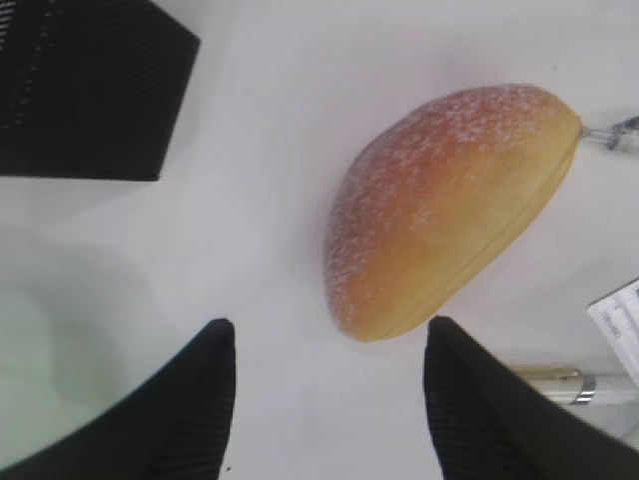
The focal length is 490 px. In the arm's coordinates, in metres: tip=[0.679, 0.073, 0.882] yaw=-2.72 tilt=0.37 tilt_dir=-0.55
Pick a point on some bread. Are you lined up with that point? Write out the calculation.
Bread: pixel (449, 185)
Going straight down, the gripper lands at: (367, 292)
Error right in the image ≈ 0.030 m
Error up in the image ≈ 0.042 m
Image right, in the arm's axes = (cos(yaw), sin(yaw)) = (cos(-2.72), sin(-2.72)) = (-0.912, -0.409)
Image up, in the arm's axes = (-sin(yaw), cos(yaw)) = (0.409, -0.912)
Move = error right · image right + error up · image up = 0.030 · (-0.912, -0.409) + 0.042 · (0.409, -0.912) = (-0.010, -0.051) m
New position = tip + move = (0.679, 0.073) + (-0.010, -0.051) = (0.669, 0.022) m
Distance to move = √((-0.010)² + (-0.051)²) = 0.052 m
Lined up (within 0.02 m)? 0.052 ≥ 0.02, so no
